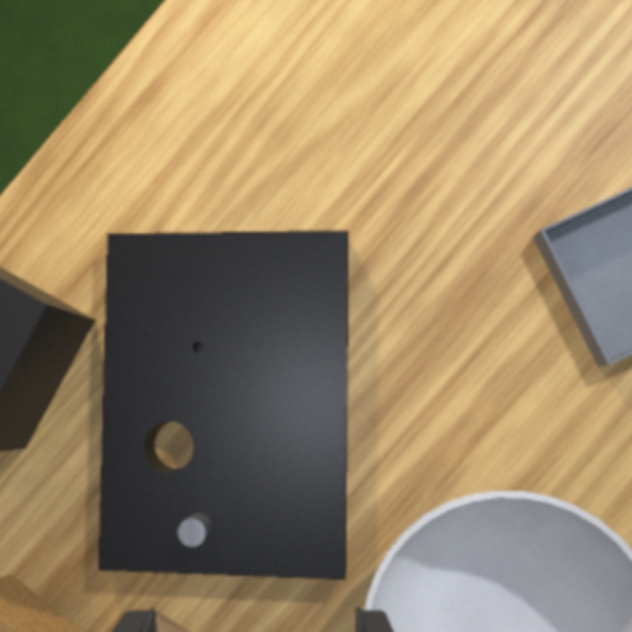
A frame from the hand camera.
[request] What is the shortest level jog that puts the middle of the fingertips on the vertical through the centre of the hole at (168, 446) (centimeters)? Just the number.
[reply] 8.6
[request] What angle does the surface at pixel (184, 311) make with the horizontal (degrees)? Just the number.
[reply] 0
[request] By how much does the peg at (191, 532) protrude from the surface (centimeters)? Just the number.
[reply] 1.6
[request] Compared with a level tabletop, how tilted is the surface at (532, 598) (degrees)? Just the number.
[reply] 1
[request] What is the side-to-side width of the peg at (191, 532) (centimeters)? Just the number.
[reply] 1.4
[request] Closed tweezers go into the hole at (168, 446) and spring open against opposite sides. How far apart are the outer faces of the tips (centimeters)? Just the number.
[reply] 2.8
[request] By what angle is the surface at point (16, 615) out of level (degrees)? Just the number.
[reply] 89
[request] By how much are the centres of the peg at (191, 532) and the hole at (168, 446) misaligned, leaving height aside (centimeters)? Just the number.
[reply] 4.7
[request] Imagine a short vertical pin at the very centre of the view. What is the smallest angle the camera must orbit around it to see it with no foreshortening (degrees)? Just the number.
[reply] 81
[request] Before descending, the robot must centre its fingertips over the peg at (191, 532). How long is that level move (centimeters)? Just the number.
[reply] 7.0
